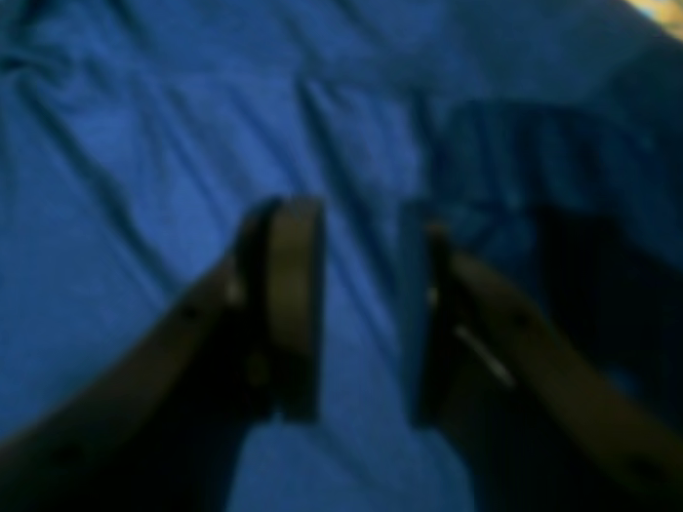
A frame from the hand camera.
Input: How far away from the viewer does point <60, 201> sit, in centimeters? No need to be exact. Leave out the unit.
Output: 26
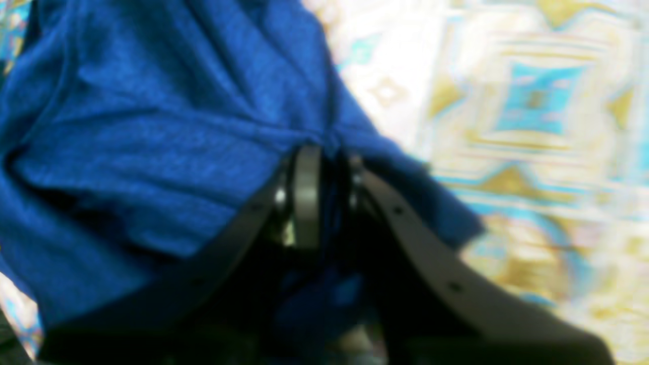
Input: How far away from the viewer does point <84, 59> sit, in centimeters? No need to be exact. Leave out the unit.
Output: 12
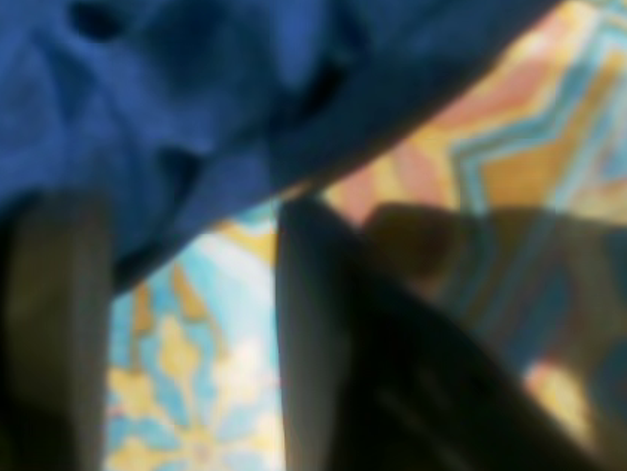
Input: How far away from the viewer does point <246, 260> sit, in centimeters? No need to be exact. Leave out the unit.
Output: 19
